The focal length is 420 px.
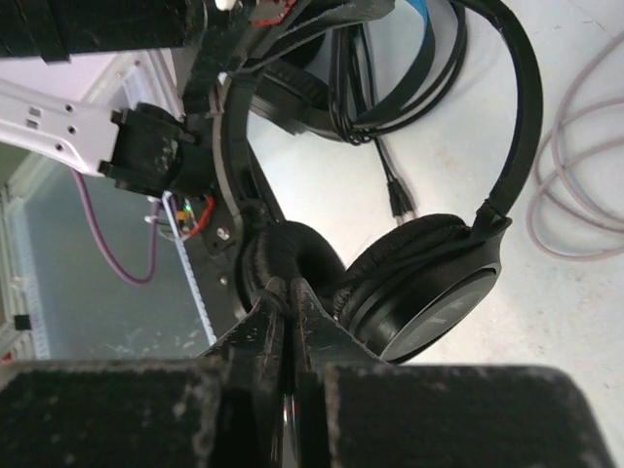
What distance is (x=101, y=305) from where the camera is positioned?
603mm

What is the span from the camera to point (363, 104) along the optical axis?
0.412 meters

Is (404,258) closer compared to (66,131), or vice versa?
(404,258)

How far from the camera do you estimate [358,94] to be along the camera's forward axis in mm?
412

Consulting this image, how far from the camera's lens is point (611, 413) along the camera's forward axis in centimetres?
29.4

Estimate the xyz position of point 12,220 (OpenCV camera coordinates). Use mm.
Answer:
(-588, -26, 786)

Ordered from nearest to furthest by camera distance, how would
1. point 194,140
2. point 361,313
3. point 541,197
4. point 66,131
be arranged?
point 361,313 < point 541,197 < point 66,131 < point 194,140

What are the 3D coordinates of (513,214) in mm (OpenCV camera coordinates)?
(159, -16, 340)

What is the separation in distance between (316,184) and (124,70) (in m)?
0.421

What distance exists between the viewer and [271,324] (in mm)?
98

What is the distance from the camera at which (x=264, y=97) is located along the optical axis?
1.229 ft

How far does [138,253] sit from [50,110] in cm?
26.0

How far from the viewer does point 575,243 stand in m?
0.317

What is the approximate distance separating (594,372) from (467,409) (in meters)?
0.338

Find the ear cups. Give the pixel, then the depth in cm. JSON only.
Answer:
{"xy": [424, 292], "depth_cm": 16.3}

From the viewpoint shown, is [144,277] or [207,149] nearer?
[207,149]

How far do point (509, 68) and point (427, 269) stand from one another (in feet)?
0.886

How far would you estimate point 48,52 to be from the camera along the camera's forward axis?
4.33 inches
